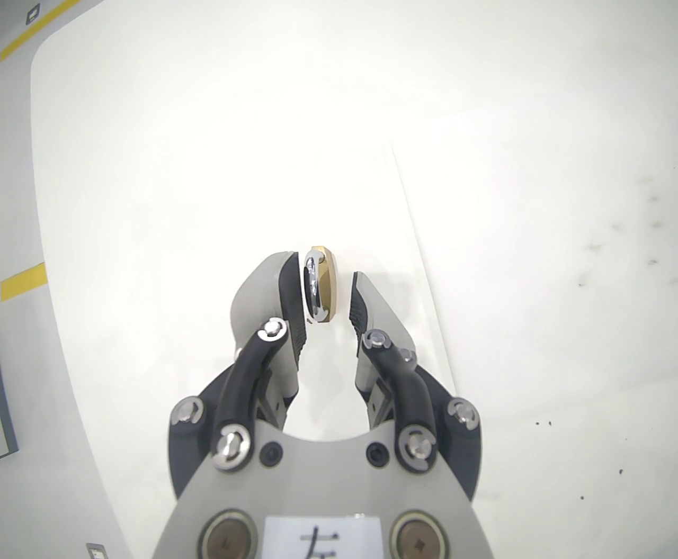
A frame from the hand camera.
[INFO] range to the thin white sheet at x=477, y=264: 6.5 inches.
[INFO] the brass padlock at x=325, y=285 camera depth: 5.7 inches.
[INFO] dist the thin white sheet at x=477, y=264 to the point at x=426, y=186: 2.4 inches.
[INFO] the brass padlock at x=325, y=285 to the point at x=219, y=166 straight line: 5.0 inches.
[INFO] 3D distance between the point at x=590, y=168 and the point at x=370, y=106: 6.0 inches.
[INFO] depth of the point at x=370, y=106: 6.8 inches.
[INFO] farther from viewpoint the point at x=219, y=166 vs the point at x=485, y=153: The point at x=219, y=166.
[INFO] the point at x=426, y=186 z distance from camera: 6.6 inches.
